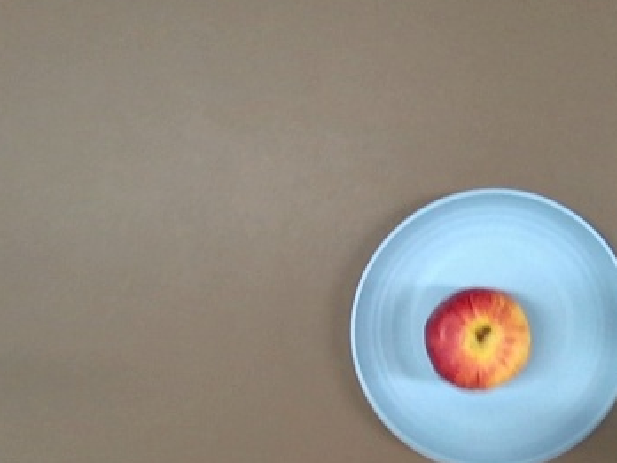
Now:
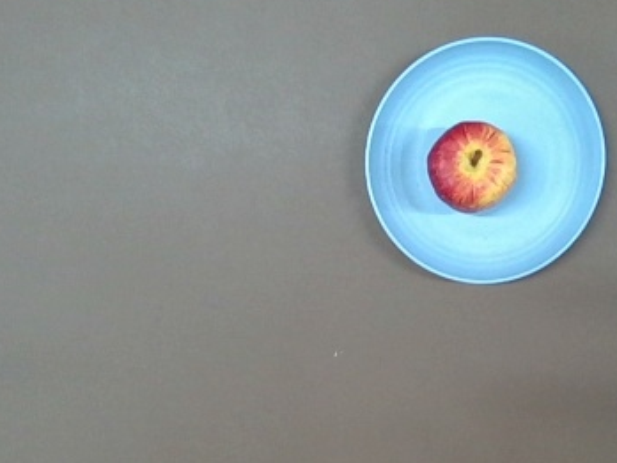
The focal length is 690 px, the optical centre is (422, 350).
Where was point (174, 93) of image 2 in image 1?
[129, 233]
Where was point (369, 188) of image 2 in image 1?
[354, 351]
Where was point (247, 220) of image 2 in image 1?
[208, 382]
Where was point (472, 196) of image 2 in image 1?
[478, 379]
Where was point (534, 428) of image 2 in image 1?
out of view
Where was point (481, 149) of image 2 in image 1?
[490, 325]
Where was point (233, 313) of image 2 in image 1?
out of view
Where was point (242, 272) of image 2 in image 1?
[200, 441]
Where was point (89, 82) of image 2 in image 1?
[29, 218]
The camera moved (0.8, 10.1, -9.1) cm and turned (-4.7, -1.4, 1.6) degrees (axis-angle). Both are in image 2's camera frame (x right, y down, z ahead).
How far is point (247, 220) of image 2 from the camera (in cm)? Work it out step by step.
Match in image 1: (208, 382)
Lens distortion: small
Corrected for the turn = (208, 382) rotated by (4.7, 1.4, -1.6) degrees = (227, 331)
Disparity in y = 331 − 220 = 111 px
Pixels from centre = 331 − 350 = -19 px
Depth = (focal length × move down − pixels from centre × move ahead) / disparity = (690 × 10.1 − (-19) × (-9.1)) / 111 = (6969 − 172.9) / 111 = 6796.1 / 111 = 61.2 cm
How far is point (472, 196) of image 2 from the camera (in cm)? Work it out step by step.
Match in image 1: (478, 379)
Lens distortion: small
Corrected for the turn = (478, 379) rotated by (4.7, 1.4, -1.6) degrees = (495, 321)
Disparity in y = 321 − 196 = 125 px
Pixels from centre = 321 − 350 = -29 px
Depth = (focal length × move down − pixels from centre × move ahead) / disparity = (690 × 10.1 − (-29) × (-9.1)) / 125 = (6969 − 263.9) / 125 = 6705.1 / 125 = 53.6 cm
